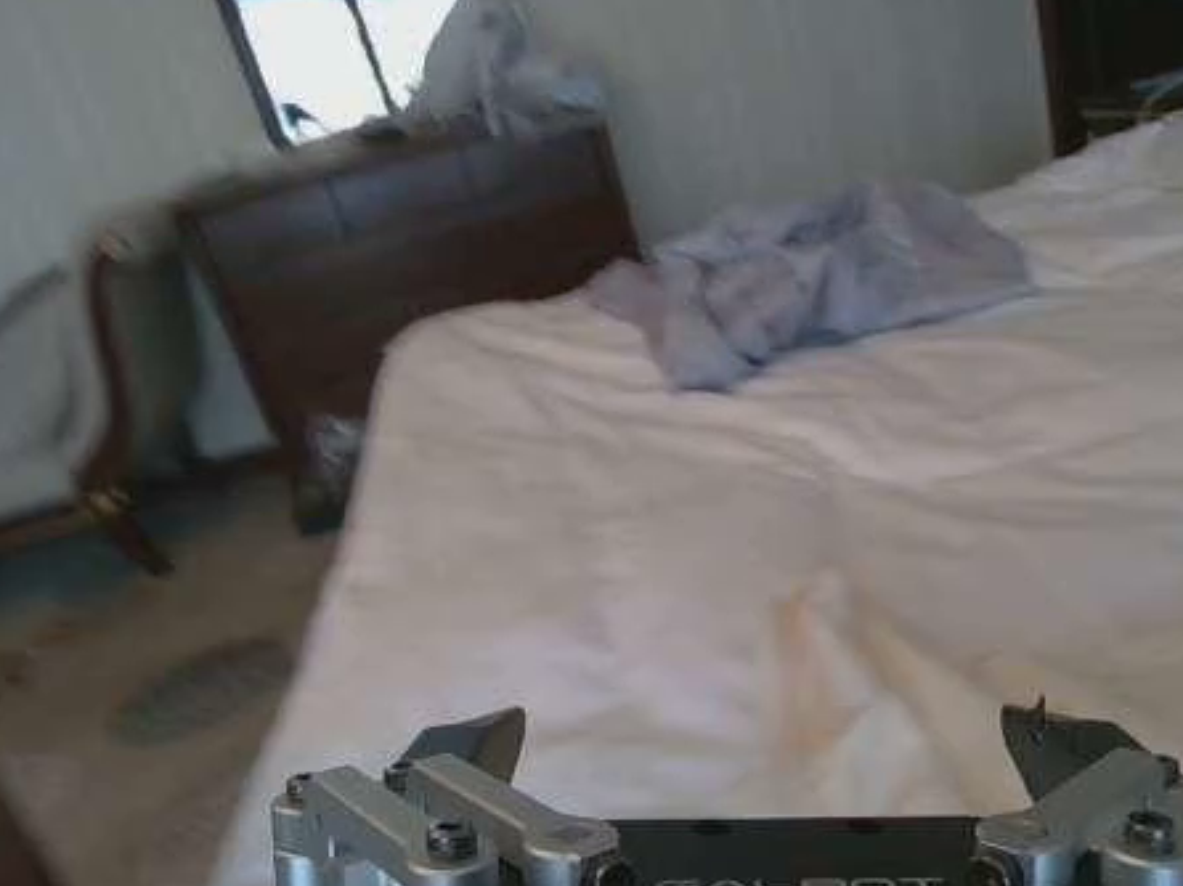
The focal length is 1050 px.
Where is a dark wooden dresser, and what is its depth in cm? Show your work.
Pixel: (362, 237)
Endpoints: (234, 339), (614, 161)
Apparent size = √((614 − 234)² + (339 − 161)²) = 420 px
Physical size ≈ 113.4 cm
Depth = focal length × physical size ÷ apparent size = 1050 × 113.4 ÷ 420 = 283.5 cm
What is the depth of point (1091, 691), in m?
0.429
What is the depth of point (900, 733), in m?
0.403
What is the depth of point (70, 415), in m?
2.592
